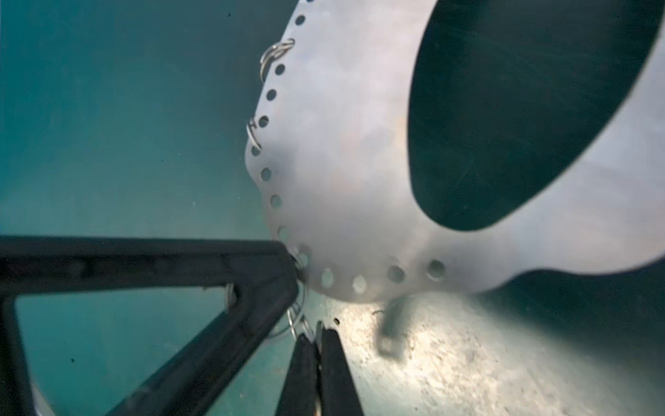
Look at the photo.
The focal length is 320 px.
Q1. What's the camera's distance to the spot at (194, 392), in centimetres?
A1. 6.7 centimetres

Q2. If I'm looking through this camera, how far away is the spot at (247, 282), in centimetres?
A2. 7.7 centimetres

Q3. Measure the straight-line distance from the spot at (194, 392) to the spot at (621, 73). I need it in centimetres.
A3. 14.1 centimetres

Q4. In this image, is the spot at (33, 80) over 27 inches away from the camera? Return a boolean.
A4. false

